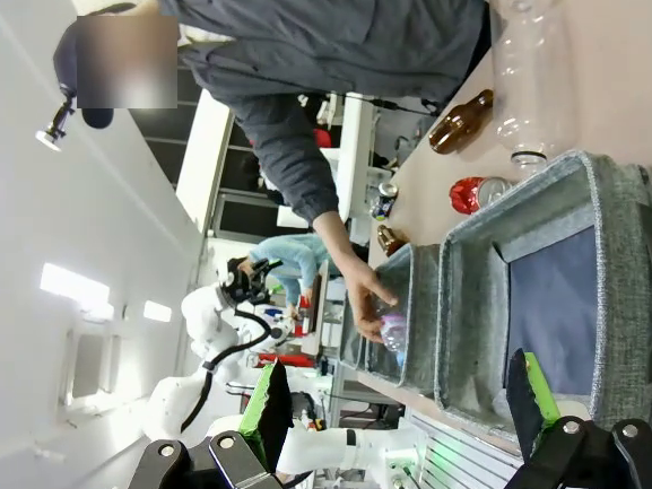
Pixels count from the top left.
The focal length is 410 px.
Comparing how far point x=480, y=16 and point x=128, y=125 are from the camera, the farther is point x=128, y=125.
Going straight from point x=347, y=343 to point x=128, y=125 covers three hundred one centimetres.
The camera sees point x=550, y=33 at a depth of thirty-seven centimetres.
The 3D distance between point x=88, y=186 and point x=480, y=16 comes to two hundred eighty-five centimetres.
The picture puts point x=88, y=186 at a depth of two hundred sixty-four centimetres.
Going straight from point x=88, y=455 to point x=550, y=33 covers three hundred seventy centimetres.
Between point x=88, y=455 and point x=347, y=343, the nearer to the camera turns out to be point x=347, y=343.
